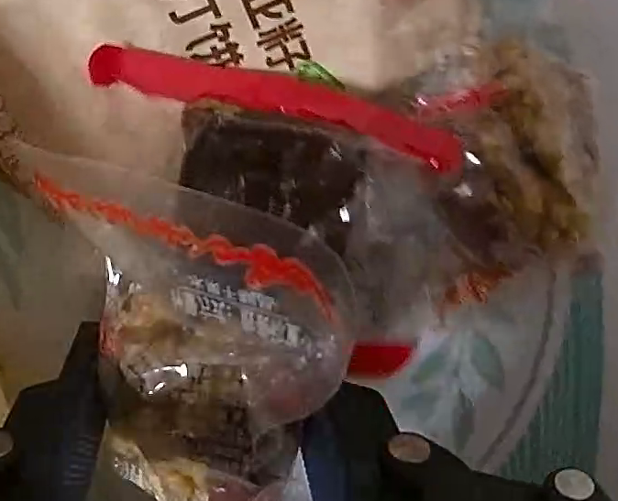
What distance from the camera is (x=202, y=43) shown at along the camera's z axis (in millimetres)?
103

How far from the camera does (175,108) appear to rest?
0.346 feet

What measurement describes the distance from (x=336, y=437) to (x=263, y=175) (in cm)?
4.7

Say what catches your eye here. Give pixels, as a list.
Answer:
- clear nut pack (224, 357)

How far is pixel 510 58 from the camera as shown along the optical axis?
0.11 metres

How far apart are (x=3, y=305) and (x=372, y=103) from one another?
0.345 feet

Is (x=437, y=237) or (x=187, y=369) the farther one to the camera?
(x=437, y=237)

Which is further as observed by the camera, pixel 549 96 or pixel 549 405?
pixel 549 405

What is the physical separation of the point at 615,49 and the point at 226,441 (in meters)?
0.14

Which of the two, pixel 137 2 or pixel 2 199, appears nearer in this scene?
pixel 137 2

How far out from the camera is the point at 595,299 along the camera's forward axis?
15.4cm

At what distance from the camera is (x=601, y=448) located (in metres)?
0.17

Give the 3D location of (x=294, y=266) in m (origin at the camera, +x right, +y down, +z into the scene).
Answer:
(-0.002, 0.003, 0.088)

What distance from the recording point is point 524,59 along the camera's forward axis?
11.2cm

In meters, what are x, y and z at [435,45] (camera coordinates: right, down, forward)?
(0.028, -0.042, 0.112)

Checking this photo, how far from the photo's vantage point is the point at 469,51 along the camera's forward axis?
11.3 centimetres

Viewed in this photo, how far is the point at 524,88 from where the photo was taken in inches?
4.37

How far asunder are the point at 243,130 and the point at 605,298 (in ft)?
0.40
